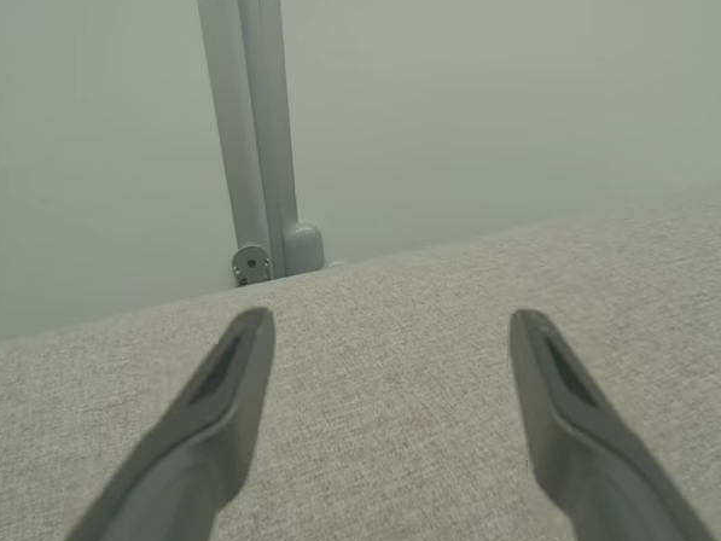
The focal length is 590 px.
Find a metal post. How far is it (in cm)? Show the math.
Position in the image: (248, 86)
Edge pixels: (210, 83), (287, 72)
Size in pixels = sqrt((287 - 210)**2 + (83 - 72)**2) = 78 px
Physical size ~ 6.9 cm
Distance = focal length * physical size / size in pixels = 590 * 6.9 / 78 = 52.2 cm
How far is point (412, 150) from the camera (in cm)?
61.9
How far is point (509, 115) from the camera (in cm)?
64.3
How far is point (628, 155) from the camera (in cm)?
74.2
